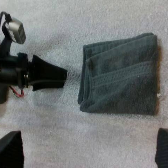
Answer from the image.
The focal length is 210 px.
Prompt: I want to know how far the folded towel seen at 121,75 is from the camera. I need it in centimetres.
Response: The depth is 40.4 centimetres.

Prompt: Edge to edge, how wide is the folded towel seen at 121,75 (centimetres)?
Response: I'd say 15.4 centimetres.

